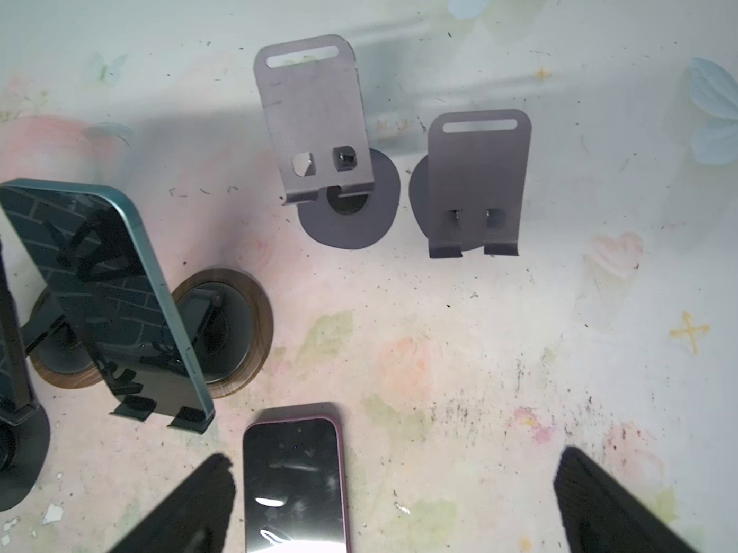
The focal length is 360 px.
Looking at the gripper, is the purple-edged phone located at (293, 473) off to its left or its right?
To bring the tool in line with the purple-edged phone located at (293, 473), nudge it left.
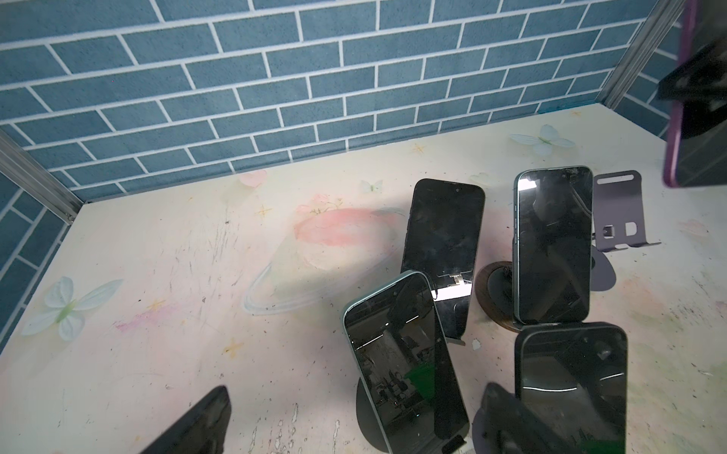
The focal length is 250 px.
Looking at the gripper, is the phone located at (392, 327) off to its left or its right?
To bring the tool in line with the phone located at (392, 327), nudge it right.
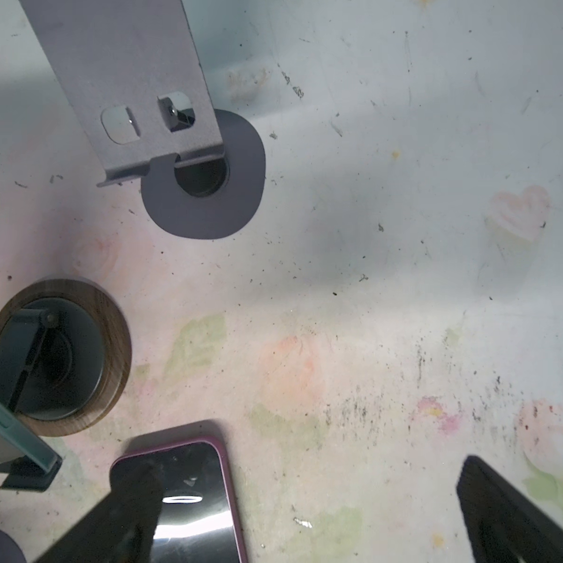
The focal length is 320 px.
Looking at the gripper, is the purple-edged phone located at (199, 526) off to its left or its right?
To bring the tool in line with the purple-edged phone located at (199, 526), nudge it left.
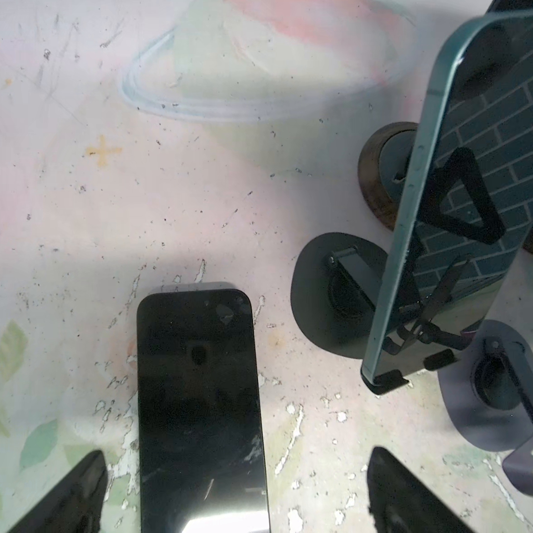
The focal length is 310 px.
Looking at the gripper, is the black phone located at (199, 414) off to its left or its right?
To bring the tool in line with the black phone located at (199, 414), nudge it left.
